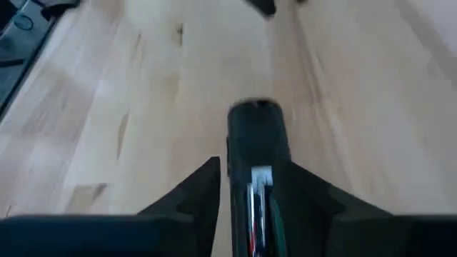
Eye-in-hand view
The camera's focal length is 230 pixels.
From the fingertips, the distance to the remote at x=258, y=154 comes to 3.3 cm.
